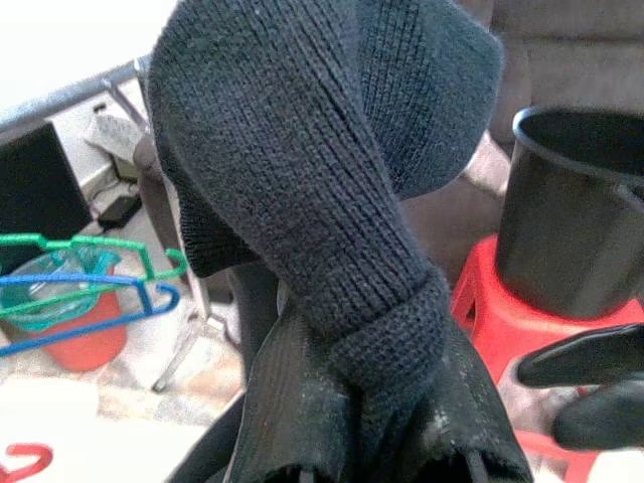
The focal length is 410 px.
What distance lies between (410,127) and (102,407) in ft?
3.866

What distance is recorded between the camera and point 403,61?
72mm

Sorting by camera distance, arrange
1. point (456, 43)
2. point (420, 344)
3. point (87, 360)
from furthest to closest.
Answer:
point (87, 360)
point (456, 43)
point (420, 344)

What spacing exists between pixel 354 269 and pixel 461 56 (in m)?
0.050

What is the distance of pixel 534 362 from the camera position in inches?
9.58

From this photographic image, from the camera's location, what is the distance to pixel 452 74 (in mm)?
77

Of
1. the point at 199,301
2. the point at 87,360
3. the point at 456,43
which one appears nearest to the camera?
the point at 456,43

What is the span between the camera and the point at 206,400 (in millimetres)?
1034

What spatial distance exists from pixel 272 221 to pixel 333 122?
0.017 metres

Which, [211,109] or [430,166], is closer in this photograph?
[211,109]

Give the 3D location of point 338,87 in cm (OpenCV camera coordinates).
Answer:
(0.2, -2.3, 5.9)

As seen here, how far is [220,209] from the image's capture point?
66 millimetres

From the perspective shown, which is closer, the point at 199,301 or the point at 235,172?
the point at 235,172

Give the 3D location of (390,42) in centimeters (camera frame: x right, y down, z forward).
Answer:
(1.2, -3.5, 7.0)

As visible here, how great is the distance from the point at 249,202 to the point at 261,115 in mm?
13

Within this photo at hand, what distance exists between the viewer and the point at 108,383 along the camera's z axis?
107.3cm

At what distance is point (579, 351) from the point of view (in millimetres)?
228

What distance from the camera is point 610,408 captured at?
18.4 cm

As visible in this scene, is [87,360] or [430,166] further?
[87,360]

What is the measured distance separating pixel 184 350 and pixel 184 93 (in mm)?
1157

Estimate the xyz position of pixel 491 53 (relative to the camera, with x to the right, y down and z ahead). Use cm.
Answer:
(3.4, -3.9, 8.2)

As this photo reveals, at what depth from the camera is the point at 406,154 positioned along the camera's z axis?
0.261 ft

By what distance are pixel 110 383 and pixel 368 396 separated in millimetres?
1212
